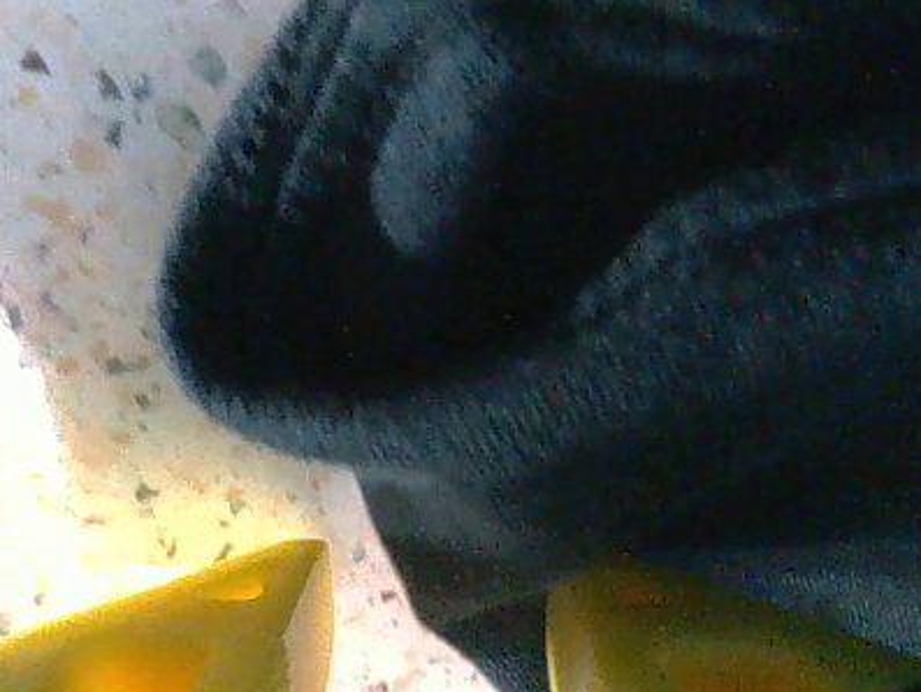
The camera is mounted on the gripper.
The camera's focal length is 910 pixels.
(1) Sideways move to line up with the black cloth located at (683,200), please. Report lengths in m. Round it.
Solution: 0.02 m to the right
